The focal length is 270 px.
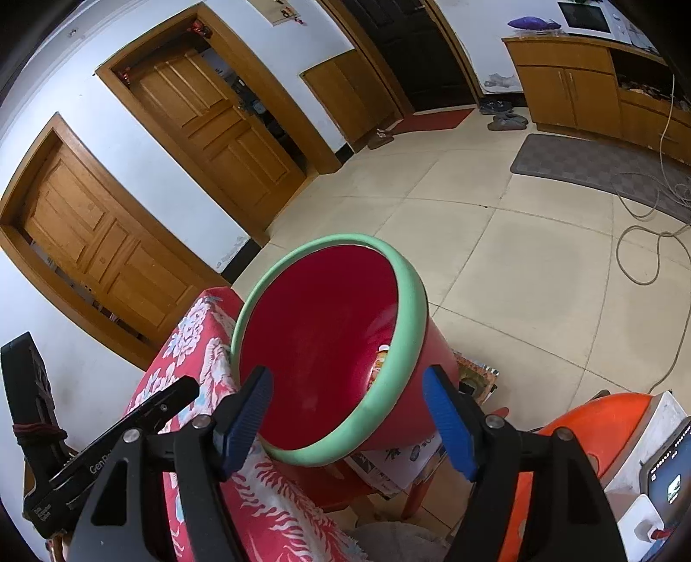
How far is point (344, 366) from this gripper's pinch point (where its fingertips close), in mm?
331

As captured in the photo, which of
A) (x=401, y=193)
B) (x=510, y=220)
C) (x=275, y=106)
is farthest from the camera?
(x=275, y=106)

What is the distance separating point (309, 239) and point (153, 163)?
3.972 ft

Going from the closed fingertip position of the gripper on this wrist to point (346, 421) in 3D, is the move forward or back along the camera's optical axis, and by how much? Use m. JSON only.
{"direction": "forward", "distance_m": 0.036}

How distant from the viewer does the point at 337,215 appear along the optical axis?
5.126 feet

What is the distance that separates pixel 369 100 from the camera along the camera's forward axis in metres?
1.937

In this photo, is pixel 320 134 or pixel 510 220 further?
pixel 320 134

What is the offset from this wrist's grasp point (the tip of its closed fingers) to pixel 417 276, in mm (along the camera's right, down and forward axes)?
(57, -56, 81)

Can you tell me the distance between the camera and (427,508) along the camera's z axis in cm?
47.6

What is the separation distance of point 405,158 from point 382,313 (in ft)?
5.108

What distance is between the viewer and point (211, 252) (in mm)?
1686

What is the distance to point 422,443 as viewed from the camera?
348mm

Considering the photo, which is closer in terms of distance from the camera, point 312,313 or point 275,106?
point 312,313

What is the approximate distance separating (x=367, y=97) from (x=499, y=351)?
2393mm

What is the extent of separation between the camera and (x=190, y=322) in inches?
16.07

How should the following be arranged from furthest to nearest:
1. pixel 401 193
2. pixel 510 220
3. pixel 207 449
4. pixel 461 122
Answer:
pixel 461 122 > pixel 401 193 > pixel 510 220 > pixel 207 449

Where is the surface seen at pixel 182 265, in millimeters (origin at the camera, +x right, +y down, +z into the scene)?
(-1249, -269, 1735)

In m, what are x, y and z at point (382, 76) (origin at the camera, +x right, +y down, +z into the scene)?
(0.339, -2.106, 1.821)

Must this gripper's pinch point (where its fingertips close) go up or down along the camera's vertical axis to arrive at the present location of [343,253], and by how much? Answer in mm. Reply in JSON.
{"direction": "up", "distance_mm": 91}

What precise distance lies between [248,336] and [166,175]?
1.671 meters

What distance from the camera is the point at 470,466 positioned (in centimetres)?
6.2

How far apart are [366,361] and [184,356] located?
1.018 feet

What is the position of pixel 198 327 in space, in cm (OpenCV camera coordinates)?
(-23.4, 4.3, 37.2)

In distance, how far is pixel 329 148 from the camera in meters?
1.969

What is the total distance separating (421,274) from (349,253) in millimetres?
687

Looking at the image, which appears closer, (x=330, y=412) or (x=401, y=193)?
(x=330, y=412)

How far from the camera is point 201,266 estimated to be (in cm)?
166.4
